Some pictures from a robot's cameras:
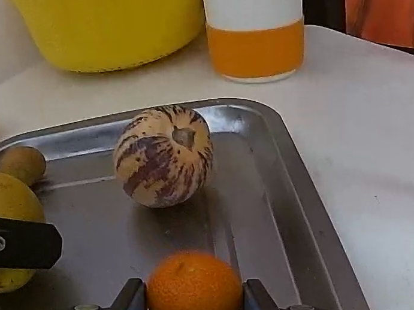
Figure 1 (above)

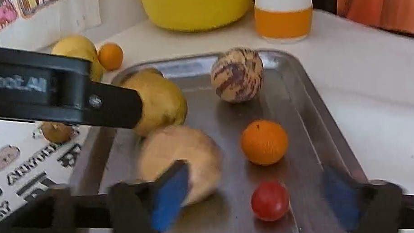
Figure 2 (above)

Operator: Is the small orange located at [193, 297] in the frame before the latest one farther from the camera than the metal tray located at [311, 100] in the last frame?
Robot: no
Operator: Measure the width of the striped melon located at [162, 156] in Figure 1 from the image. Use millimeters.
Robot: approx. 49mm
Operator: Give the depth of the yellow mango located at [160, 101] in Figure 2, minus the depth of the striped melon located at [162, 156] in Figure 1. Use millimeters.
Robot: 46mm
